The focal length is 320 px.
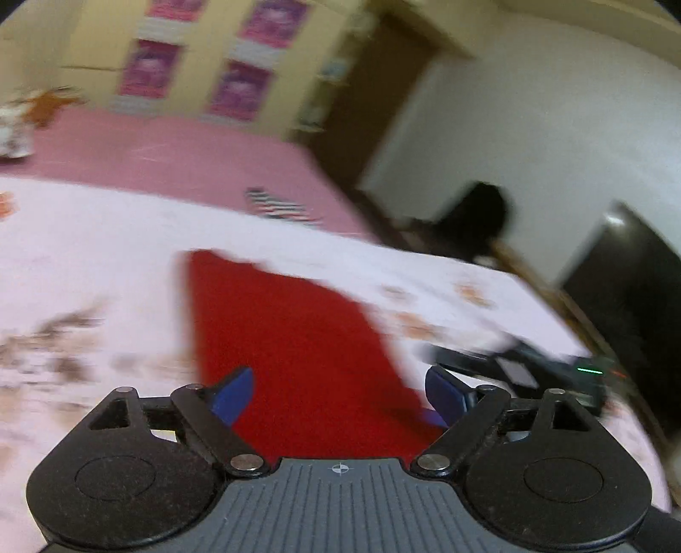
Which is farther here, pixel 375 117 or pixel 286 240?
pixel 375 117

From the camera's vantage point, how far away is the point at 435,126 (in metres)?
2.735

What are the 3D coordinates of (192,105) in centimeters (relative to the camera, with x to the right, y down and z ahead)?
(-109.7, -140.0, 186.1)

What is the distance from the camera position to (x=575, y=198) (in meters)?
1.651

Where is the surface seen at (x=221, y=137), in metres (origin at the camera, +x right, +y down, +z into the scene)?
(-0.623, -0.826, 1.443)

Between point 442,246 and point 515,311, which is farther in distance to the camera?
point 442,246

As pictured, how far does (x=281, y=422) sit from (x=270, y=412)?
1.1cm

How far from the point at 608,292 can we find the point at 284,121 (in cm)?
257.4

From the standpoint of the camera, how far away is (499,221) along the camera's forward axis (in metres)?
2.075

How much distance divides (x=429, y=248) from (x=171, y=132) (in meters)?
1.716

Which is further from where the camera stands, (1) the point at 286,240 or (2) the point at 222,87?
(2) the point at 222,87

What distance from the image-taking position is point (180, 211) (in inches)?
14.67

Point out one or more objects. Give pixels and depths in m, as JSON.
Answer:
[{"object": "pink bedspread", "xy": [170, 149], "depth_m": 1.082}, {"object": "red knit garment", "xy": [294, 336], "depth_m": 0.303}, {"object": "dark doorway", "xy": [353, 85], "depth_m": 2.617}, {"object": "white flowered bedsheet", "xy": [94, 255], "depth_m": 0.249}]

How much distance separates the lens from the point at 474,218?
2195 millimetres

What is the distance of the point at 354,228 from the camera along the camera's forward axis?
121.0cm

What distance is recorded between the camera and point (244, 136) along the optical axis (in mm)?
1630

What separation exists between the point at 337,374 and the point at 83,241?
0.301 meters

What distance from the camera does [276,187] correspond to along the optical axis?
1193mm
